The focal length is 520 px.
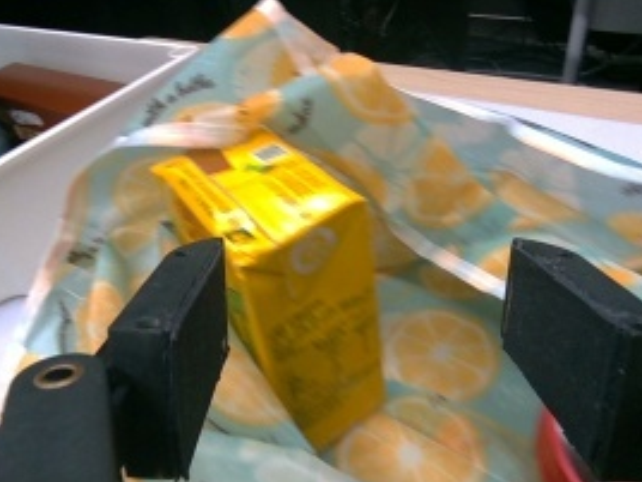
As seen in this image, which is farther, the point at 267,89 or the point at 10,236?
the point at 10,236

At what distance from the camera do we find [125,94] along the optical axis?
29.2 cm

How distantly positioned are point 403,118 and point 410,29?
6.667 ft

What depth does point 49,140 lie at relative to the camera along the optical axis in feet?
0.85

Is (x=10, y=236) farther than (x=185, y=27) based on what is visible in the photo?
No

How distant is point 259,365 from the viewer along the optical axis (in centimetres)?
15.4

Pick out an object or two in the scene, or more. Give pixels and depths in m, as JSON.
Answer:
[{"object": "yellow carton", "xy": [286, 269], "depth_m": 0.138}]

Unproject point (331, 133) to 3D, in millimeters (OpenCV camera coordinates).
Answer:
(4, -36, 175)

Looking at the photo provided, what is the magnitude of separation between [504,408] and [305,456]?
10.1cm

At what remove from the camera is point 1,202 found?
249 mm

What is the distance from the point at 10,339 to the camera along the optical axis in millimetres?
266

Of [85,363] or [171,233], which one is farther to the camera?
[171,233]

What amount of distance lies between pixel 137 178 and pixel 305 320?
7.5 cm

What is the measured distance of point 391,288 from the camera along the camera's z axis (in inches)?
9.97

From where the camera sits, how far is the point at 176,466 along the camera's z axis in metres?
0.07

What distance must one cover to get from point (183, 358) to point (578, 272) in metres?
0.06

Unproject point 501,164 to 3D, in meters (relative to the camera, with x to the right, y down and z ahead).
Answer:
(0.068, -0.029, 0.197)

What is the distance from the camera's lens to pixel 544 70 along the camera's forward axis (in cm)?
185.1
